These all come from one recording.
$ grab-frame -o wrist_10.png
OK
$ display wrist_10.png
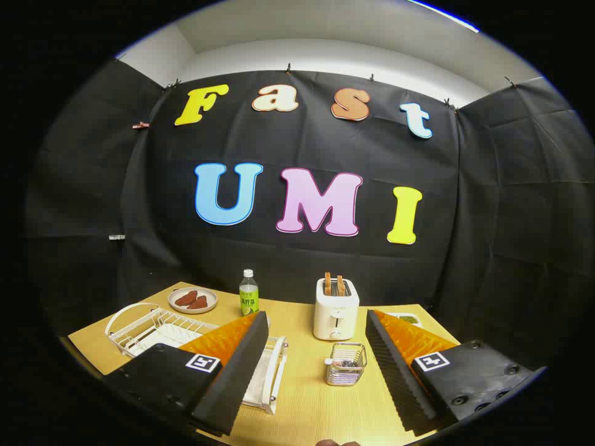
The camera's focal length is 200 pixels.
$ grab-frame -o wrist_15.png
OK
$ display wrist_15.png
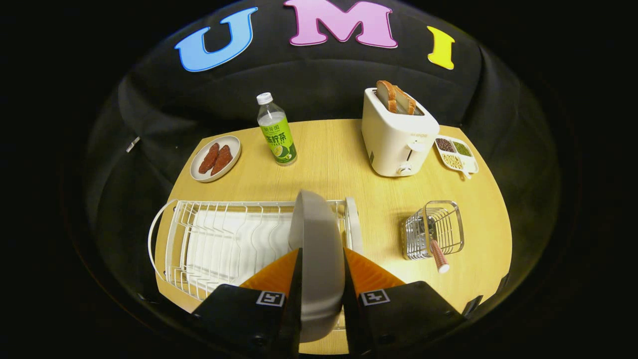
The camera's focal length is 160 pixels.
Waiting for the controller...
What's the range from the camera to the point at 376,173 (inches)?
15.0
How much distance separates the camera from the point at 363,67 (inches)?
14.8
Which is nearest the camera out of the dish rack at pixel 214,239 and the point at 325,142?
dish rack at pixel 214,239
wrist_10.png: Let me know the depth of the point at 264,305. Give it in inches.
28.5
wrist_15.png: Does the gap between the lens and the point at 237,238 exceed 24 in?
No.
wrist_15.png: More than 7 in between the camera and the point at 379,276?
No.
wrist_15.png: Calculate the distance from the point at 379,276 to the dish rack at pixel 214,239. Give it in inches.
14.0
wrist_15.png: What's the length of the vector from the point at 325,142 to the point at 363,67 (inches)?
13.0
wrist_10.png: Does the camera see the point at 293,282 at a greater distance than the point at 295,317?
Yes.
